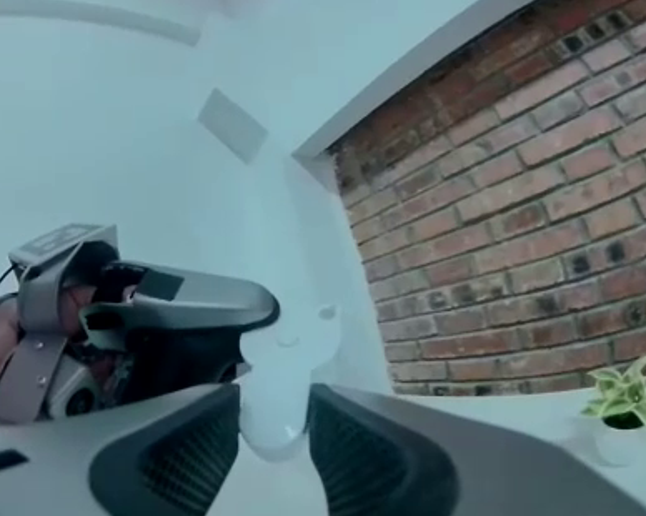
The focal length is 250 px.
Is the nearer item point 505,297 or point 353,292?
point 505,297

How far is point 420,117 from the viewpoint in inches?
23.43

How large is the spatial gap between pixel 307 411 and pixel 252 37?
1147 mm

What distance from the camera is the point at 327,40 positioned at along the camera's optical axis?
1.840 feet

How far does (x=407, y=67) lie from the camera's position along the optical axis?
0.496m

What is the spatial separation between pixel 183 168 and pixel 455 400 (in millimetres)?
823

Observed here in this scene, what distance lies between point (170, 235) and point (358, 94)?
0.566 meters

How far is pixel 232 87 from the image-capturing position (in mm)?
651

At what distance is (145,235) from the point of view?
49.5cm

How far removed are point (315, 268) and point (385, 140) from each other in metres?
0.400

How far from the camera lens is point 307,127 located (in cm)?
64.9

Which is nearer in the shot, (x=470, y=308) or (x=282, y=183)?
(x=470, y=308)

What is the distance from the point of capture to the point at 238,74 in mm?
695

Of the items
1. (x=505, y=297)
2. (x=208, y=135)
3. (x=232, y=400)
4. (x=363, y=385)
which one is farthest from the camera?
(x=208, y=135)

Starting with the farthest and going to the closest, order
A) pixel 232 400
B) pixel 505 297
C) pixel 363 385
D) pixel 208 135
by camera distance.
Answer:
1. pixel 208 135
2. pixel 363 385
3. pixel 505 297
4. pixel 232 400

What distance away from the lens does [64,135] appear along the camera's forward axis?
15.45 inches

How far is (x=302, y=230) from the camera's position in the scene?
2.141ft

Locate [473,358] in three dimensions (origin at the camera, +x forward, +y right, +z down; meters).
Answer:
(0.547, 0.361, 0.230)

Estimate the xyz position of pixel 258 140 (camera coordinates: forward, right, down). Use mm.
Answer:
(707, -184, -359)

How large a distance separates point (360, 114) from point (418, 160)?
192mm

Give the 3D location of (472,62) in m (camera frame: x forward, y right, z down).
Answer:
(0.486, 0.369, -0.452)

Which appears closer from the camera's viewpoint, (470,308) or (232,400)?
(232,400)

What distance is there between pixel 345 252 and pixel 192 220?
17.20 inches
